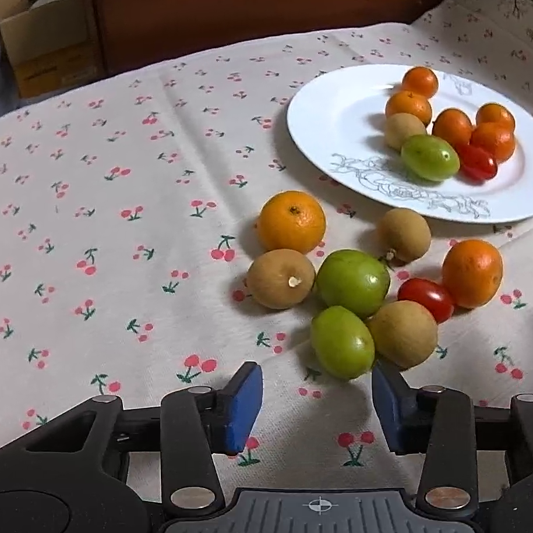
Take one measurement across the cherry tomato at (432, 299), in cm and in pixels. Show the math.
Physical span ≈ 2.8 cm
Endpoints: (403, 282), (453, 312)
Span in the image = √((453 − 403)² + (312 − 282)²) = 58 px
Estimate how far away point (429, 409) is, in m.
0.106
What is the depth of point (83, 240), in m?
0.222
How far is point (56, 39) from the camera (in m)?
0.438
